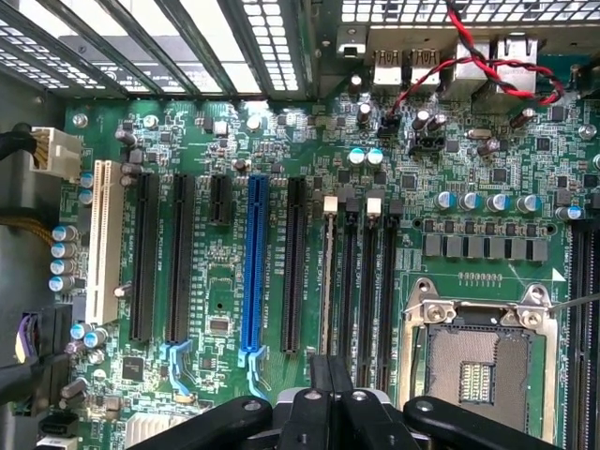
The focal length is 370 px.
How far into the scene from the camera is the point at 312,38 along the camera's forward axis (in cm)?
15.3

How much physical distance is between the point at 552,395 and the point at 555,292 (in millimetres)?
52

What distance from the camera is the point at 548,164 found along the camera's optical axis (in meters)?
0.187

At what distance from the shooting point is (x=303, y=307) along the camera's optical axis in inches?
7.69

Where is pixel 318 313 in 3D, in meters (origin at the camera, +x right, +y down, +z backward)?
(0.010, 0.044, -0.195)

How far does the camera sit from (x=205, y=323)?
0.656 ft

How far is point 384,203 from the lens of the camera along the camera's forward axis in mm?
193

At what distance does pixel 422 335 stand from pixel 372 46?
0.476 feet

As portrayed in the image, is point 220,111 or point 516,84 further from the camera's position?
point 220,111

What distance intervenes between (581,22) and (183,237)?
0.205 m

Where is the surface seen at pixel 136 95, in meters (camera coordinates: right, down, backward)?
(-0.091, -0.075, -0.204)

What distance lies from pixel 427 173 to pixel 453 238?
36mm

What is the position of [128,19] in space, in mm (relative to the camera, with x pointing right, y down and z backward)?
(-61, -75, -130)

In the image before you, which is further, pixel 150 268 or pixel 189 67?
pixel 150 268

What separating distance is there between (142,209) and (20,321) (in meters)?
0.087

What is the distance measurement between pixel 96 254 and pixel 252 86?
119 millimetres

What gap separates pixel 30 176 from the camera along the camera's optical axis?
195 millimetres

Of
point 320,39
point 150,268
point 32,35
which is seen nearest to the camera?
point 32,35

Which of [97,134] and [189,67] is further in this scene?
[97,134]

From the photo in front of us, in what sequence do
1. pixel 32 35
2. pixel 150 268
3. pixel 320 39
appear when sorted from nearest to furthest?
pixel 32 35, pixel 320 39, pixel 150 268

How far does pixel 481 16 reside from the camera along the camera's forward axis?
0.492 feet

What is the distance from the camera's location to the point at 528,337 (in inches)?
7.16

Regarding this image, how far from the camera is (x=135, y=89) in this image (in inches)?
7.75
